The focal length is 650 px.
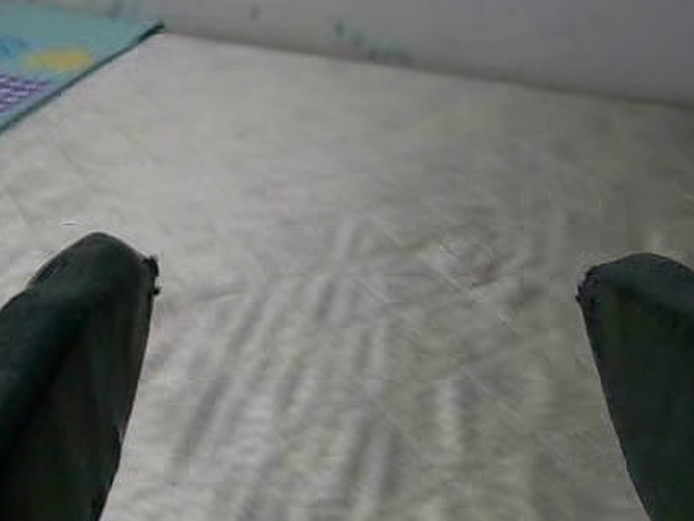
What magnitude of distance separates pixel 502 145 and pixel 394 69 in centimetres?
34.2

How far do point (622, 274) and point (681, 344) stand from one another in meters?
0.02

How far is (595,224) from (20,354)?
881mm

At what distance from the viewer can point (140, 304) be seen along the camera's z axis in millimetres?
93

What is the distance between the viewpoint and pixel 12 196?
782 millimetres

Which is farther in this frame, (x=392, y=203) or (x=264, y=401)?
(x=392, y=203)

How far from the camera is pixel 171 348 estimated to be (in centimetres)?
59.8

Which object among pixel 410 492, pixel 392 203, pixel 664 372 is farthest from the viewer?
pixel 392 203

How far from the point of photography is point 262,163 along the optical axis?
0.91 meters

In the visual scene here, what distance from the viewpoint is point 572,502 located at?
0.51 meters

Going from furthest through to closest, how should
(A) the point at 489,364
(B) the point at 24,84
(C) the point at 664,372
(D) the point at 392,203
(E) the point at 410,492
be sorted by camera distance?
(B) the point at 24,84 > (D) the point at 392,203 > (A) the point at 489,364 > (E) the point at 410,492 > (C) the point at 664,372

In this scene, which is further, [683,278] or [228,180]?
[228,180]

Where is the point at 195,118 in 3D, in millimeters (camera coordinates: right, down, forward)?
(-238, -223, 1011)

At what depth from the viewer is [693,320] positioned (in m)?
0.08

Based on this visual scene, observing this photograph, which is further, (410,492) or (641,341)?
(410,492)

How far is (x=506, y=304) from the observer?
70.9 cm

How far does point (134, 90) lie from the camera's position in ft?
3.54

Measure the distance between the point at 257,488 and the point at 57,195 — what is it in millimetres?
491

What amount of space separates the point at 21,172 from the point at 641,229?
81.3 cm

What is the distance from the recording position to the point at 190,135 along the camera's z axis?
0.96m

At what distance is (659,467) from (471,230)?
750 millimetres

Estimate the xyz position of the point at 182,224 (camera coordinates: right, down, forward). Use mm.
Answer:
(-195, -43, 768)

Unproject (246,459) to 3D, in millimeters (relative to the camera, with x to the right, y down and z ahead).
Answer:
(-78, 154, 509)
